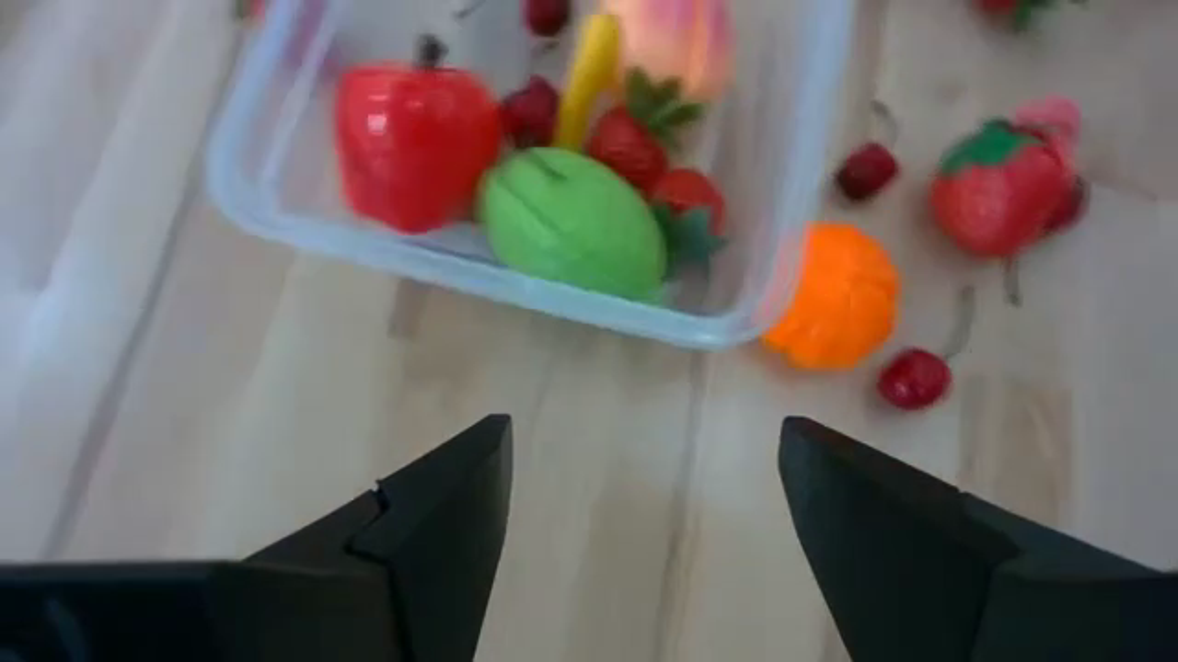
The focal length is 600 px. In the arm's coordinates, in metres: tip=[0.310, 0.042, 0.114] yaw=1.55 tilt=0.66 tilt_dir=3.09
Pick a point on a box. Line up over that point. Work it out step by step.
Box: pixel (538, 291)
Spot straight below the gripper: (615, 485)
Error right in the image ≈ -0.025 m
Error up in the image ≈ 0.046 m
Image right, in the arm's axes = (cos(yaw), sin(yaw)) = (cos(1.55), sin(1.55)) = (0.021, 1.000)
Image up, in the arm's axes = (-sin(yaw), cos(yaw)) = (-1.000, 0.021)
Move = error right × image right + error up × image up = -0.025 × (0.021, 1.000) + 0.046 × (-1.000, 0.021) = (-0.047, -0.024) m
Goal = tip + move = (0.310, 0.042) + (-0.047, -0.024) = (0.263, 0.018) m
Distance to move = √((-0.047)² + (-0.024)²) = 0.053 m
Already lined up (within 0.02 m)? 0.053 ≥ 0.02, so no
